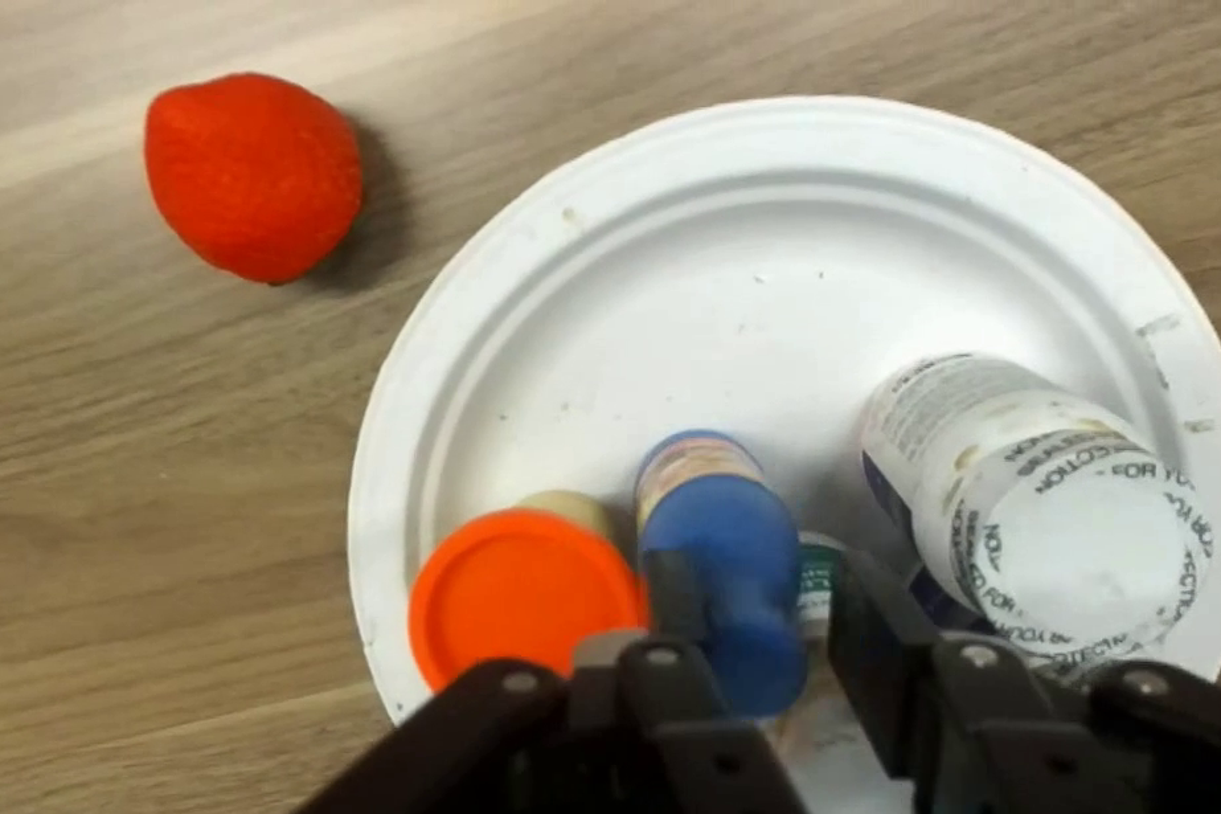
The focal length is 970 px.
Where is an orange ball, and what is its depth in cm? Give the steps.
Pixel: (252, 176)
Opposite edges: (155, 203), (361, 155)
Size in the image = √((361 − 155)² + (203 − 155)²) = 212 px
Actual size ≈ 4.4 cm
Distance from the camera = focal length × actual size ÷ size in the image = 970 × 4.4 ÷ 212 = 20.1 cm
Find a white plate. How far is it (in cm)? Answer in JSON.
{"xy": [795, 146], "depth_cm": 21.0}
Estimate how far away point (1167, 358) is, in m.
0.219
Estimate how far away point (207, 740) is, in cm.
28.4
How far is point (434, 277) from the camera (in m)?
0.244
